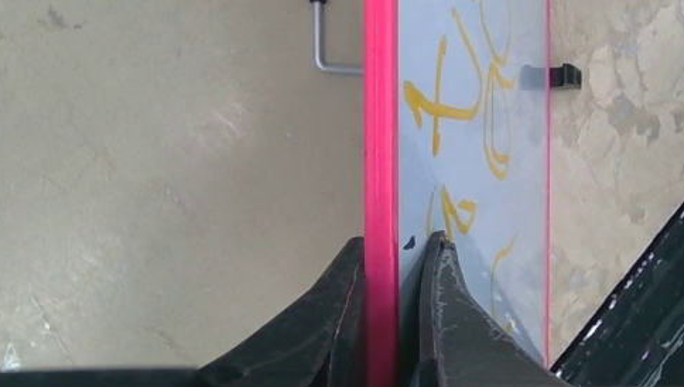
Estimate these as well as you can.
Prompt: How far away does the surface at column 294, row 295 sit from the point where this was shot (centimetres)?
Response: 37.5 centimetres

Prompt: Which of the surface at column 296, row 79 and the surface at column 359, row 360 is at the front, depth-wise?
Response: the surface at column 359, row 360

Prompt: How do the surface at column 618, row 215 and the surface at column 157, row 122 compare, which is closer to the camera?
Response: the surface at column 157, row 122

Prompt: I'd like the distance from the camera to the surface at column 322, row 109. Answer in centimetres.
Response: 37.1 centimetres

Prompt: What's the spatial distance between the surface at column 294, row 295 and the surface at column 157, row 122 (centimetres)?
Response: 12.7 centimetres

